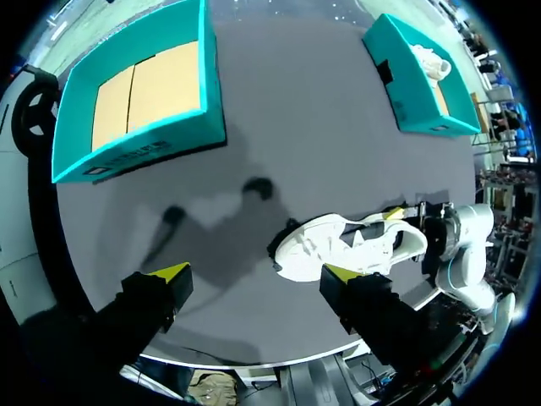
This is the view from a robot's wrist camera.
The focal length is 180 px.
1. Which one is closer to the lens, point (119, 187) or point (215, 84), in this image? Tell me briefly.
Point (215, 84) is nearer the lens.
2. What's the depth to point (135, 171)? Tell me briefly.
The depth is 30 cm.
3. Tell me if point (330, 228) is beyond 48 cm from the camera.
nope
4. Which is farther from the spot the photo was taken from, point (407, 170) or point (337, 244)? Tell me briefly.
Point (407, 170) is farther.
